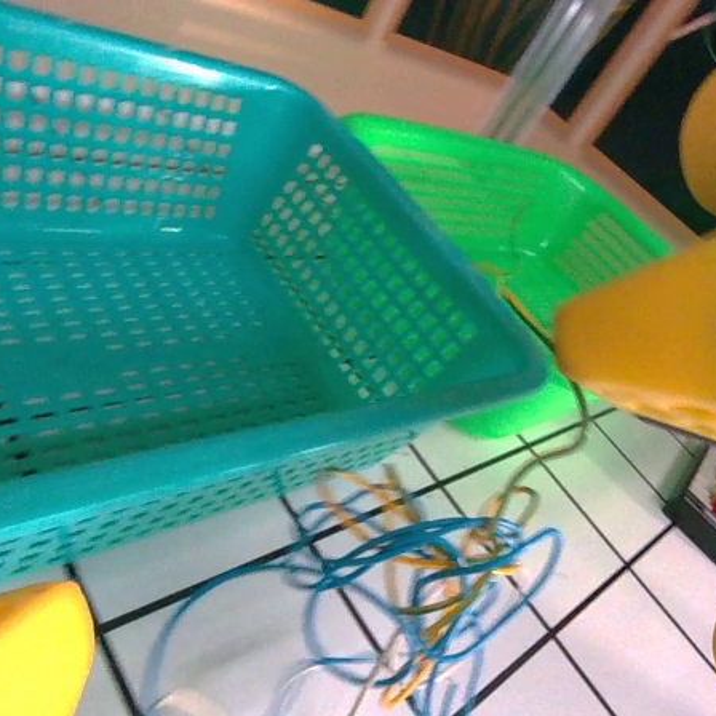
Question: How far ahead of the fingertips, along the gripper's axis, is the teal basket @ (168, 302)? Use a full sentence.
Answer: For the fingertips to be even with the teal basket @ (168, 302), the arm must advance 11 inches.

